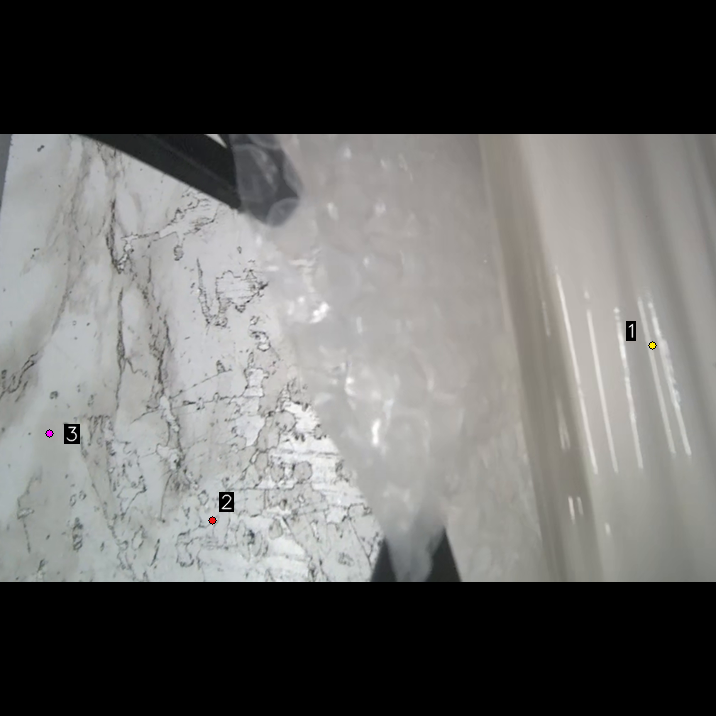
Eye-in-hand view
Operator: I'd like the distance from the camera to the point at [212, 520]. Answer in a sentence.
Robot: The point at [212, 520] sits 198 millimetres from the camera.
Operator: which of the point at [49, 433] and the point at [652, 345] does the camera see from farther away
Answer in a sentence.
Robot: Of the point at [49, 433] and the point at [652, 345], the more distant from the viewpoint is the point at [49, 433].
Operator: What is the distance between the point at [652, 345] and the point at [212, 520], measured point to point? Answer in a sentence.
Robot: The Euclidean distance from the point at [652, 345] to the point at [212, 520] measures 164 millimetres.
